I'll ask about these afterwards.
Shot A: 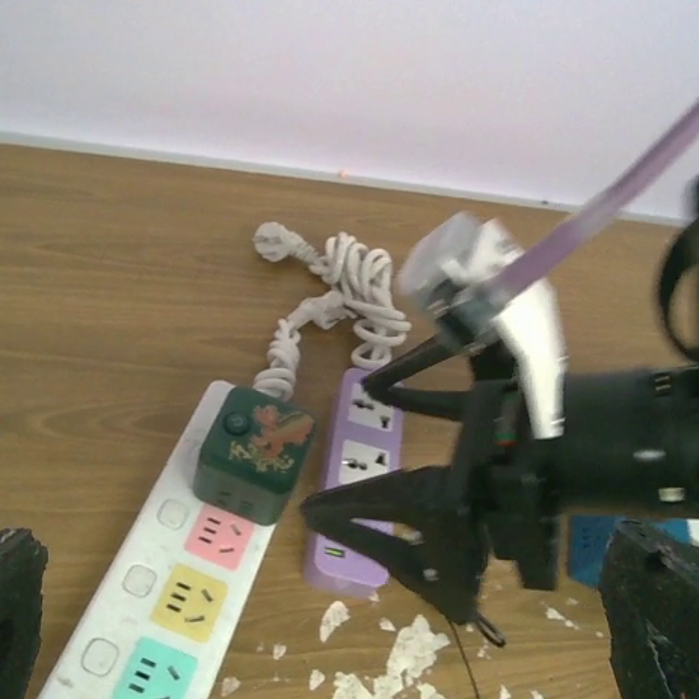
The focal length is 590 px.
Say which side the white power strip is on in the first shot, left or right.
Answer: Left.
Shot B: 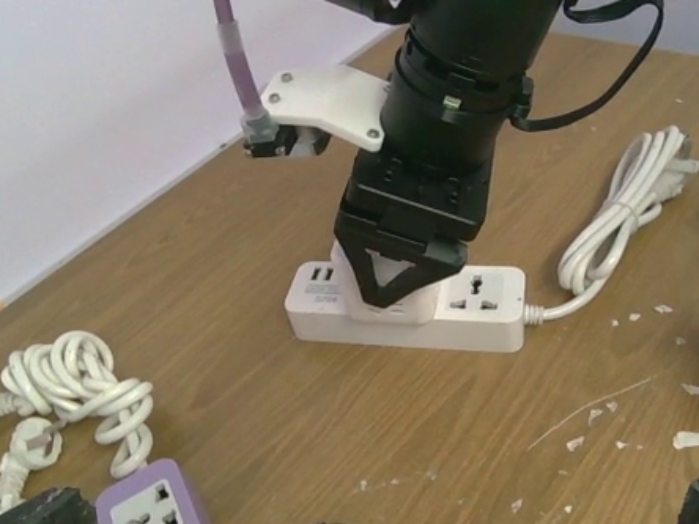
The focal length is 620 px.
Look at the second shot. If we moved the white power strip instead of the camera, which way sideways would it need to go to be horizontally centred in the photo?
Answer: Left.
